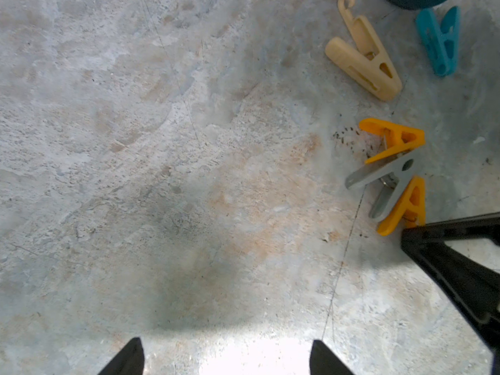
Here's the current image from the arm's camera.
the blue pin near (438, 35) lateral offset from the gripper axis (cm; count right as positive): 16
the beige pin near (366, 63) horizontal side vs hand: right
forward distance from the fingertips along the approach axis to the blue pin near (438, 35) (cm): 15
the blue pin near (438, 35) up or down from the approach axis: up
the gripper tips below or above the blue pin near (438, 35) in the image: below
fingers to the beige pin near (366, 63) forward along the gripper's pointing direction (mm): 123
